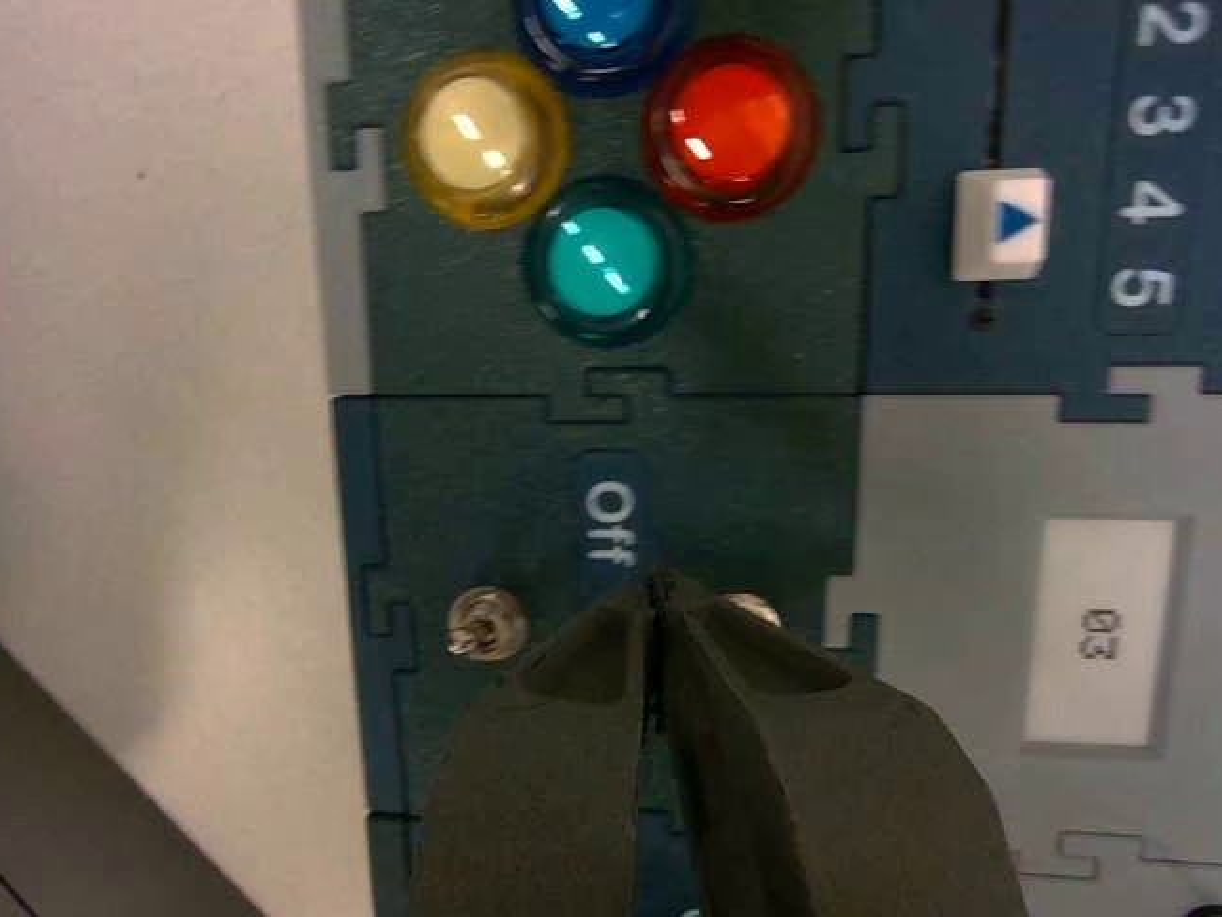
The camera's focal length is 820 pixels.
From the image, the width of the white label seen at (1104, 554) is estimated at 25mm.
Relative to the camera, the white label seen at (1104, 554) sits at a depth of 165mm.
